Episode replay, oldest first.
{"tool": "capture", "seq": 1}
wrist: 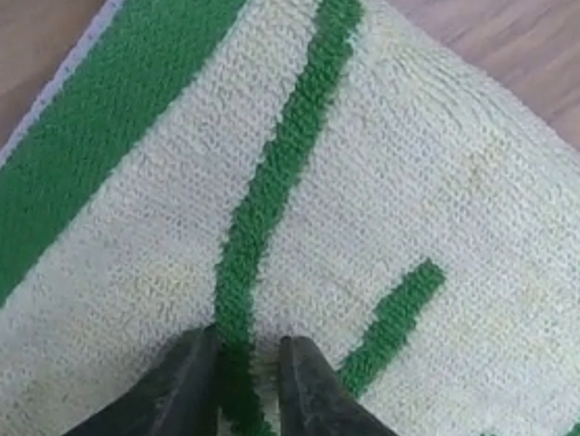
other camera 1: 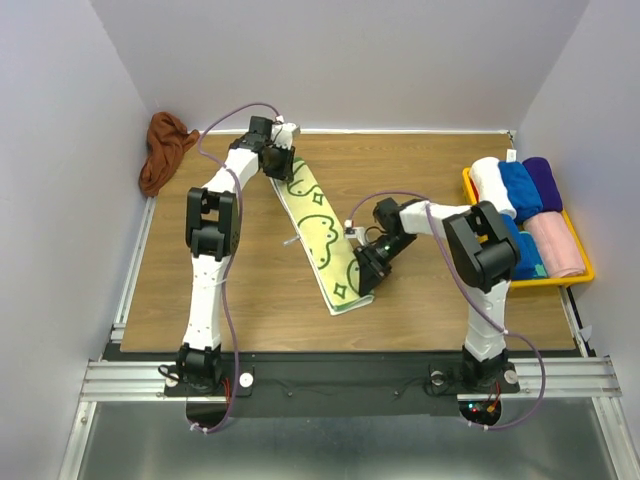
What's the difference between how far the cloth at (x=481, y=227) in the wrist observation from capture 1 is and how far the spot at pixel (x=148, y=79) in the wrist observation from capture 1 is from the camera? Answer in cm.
2.2
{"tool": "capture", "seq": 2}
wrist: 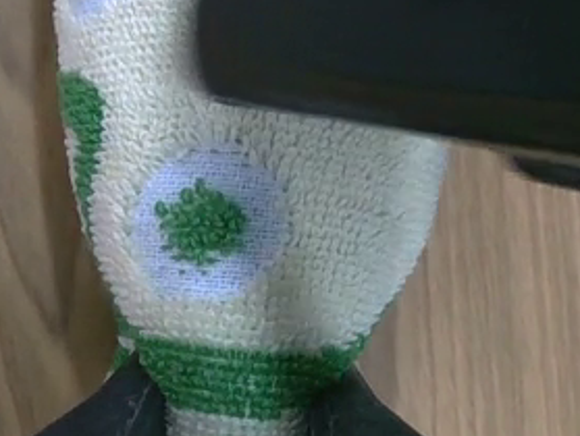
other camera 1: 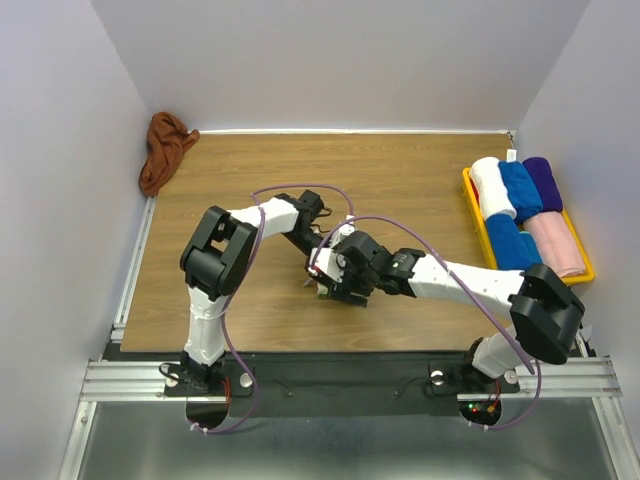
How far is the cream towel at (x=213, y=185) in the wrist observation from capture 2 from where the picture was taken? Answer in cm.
10.5
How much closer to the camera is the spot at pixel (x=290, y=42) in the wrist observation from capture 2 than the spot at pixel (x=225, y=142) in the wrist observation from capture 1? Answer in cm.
6.6
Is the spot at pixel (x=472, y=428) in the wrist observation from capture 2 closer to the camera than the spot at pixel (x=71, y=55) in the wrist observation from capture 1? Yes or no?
no
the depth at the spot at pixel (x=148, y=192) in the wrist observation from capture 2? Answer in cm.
10.7
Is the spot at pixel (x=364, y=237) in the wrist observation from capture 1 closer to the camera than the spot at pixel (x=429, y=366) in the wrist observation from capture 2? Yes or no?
yes
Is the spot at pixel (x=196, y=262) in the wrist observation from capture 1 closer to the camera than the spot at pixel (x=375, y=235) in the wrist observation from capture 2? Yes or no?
no
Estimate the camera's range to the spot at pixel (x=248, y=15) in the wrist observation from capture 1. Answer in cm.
13.7
